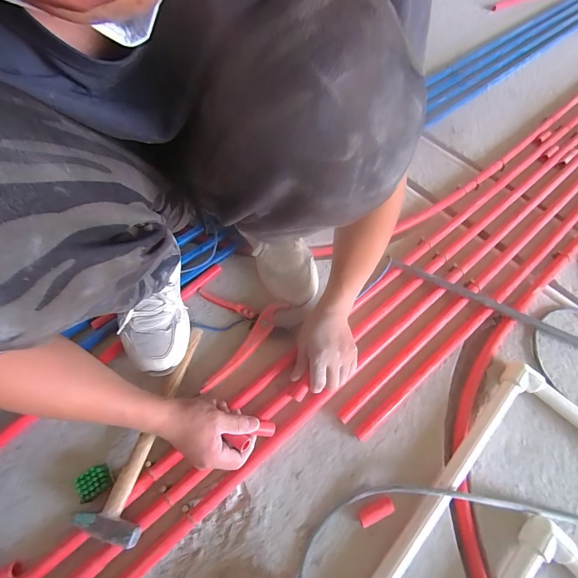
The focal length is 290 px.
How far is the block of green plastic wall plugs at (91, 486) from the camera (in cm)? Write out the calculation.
Edges: (76, 494), (110, 470)
Physical size parallel to the image plane ≈ 6.1 cm
Apparent size = √((110 − 76)² + (494 − 470)²) = 42 px
Depth = focal length × physical size / apparent size = 290 × 6.1 / 42 = 42.1 cm
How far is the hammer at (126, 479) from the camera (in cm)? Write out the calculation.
Edges: (202, 331), (78, 528)
Physical size parallel to the image plane ≈ 36.6 cm
Apparent size = √((202 − 78)² + (528 − 331)²) = 233 px
Depth = focal length × physical size / apparent size = 290 × 36.6 / 233 = 45.6 cm
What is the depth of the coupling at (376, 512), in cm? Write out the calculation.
Edges: (359, 520), (392, 502)
Physical size parallel to the image plane ≈ 5.5 cm
Apparent size = √((392 − 359)² + (520 − 502)²) = 38 px
Depth = focal length × physical size / apparent size = 290 × 5.5 / 38 = 42.0 cm
